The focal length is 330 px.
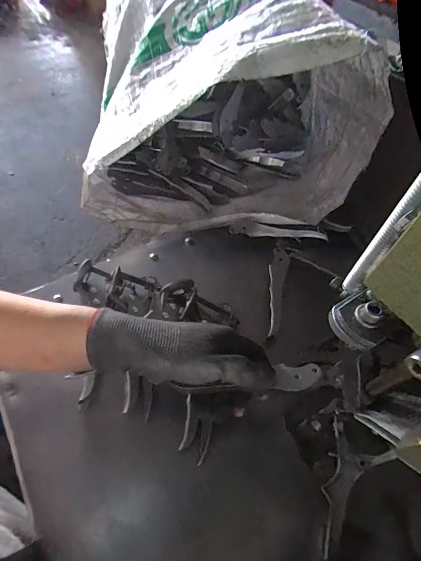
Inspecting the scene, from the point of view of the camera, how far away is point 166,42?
37.9 cm

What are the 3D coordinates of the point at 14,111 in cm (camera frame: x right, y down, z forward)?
(-41.4, -35.4, 65.7)

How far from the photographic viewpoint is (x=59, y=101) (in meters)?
0.703

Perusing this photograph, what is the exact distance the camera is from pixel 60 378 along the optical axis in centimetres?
37.3

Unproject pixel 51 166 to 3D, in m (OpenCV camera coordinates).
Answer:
(-0.283, -0.201, 0.559)

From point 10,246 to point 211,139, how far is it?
0.322m

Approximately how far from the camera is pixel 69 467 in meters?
0.375

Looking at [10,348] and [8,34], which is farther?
[8,34]

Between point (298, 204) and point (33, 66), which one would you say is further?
point (33, 66)

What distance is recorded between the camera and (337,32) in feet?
0.935

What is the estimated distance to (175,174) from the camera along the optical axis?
431 millimetres

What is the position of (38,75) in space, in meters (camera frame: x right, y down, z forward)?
(-0.419, -0.494, 0.763)

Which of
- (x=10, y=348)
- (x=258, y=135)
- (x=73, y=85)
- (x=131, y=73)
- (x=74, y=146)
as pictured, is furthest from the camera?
(x=73, y=85)

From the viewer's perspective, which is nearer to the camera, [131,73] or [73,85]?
[131,73]

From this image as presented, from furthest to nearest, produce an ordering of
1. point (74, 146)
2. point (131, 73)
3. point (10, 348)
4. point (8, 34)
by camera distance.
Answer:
point (8, 34), point (74, 146), point (131, 73), point (10, 348)

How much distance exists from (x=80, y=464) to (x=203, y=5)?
0.560 meters

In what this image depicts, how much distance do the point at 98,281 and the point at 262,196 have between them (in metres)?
0.258

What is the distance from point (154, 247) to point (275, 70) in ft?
0.865

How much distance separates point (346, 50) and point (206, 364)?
27.7 centimetres

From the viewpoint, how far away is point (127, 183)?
1.516ft

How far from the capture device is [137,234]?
47.9 centimetres

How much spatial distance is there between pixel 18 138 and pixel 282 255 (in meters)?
0.543

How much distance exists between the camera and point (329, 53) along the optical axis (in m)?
0.280
